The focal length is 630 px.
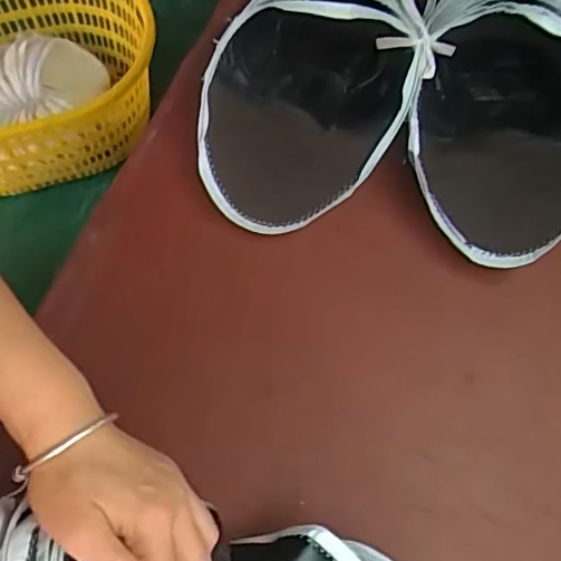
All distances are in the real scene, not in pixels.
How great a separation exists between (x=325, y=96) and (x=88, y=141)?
76.8 centimetres

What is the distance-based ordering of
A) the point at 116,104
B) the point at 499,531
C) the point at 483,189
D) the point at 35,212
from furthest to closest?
the point at 35,212 > the point at 116,104 > the point at 483,189 > the point at 499,531

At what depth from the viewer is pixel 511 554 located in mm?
564

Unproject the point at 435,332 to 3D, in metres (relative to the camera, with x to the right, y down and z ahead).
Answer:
(0.147, 0.050, 0.602)

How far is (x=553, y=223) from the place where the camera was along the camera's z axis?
60.6 cm

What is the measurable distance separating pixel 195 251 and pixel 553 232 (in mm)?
350

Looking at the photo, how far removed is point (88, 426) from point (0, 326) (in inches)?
3.26

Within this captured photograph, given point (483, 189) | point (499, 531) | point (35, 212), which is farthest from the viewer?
point (35, 212)

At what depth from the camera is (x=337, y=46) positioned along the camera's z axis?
0.662 m

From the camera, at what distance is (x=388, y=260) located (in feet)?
2.047

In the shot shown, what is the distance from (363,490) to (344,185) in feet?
0.955

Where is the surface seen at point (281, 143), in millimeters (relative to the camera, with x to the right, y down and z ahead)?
(1, -139, 640)

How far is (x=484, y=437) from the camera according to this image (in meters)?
0.577

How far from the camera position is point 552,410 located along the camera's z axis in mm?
593

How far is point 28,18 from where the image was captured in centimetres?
141.7

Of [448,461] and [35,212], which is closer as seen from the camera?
[448,461]

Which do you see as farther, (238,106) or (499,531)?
(238,106)

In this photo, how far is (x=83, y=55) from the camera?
149.3 centimetres

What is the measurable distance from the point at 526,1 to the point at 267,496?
1.730 feet

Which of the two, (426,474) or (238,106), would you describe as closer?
(426,474)

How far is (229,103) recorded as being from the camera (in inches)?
25.69

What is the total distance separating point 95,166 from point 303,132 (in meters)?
0.862

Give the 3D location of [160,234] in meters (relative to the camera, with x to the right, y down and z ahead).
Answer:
(-0.121, -0.046, 0.637)
